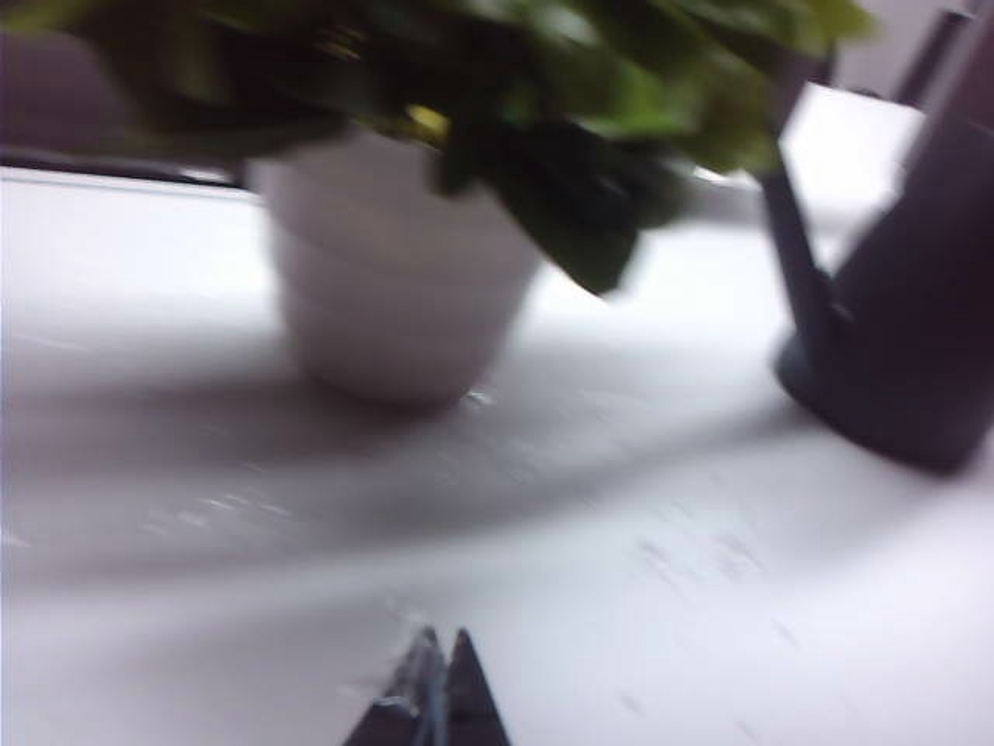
Is the plant located at (575, 104) less than 20 centimetres from where the fingers end? Reply YES or NO.
Answer:
YES
